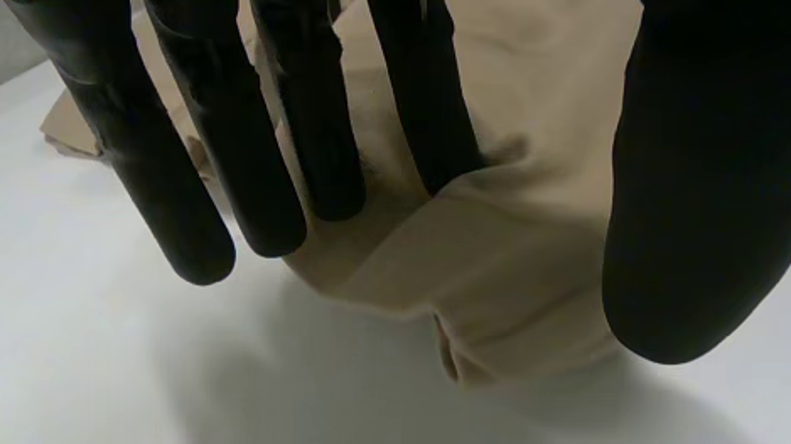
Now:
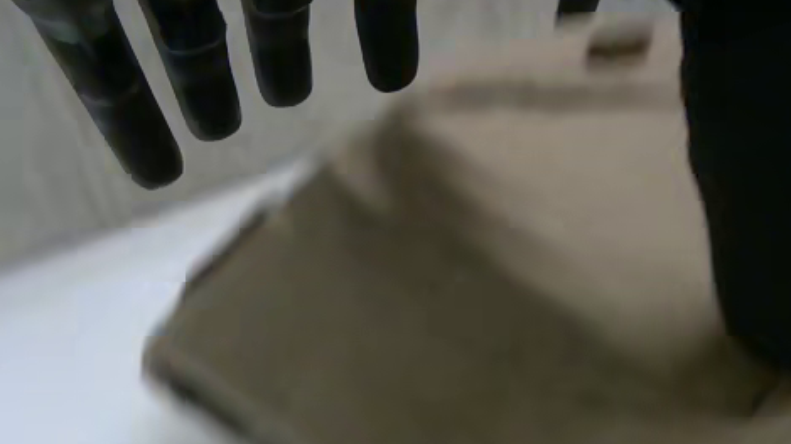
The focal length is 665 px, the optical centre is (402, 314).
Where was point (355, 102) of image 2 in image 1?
out of view
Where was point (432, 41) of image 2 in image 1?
out of view
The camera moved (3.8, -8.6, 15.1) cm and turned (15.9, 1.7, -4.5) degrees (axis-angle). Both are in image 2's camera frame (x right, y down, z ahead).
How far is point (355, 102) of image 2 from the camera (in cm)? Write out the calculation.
Match in image 1: out of view, so can't triangulate
Estimated depth ~ 69.9 cm
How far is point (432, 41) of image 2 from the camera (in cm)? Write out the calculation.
Match in image 1: out of view, so can't triangulate
Estimated depth ~ 72.8 cm
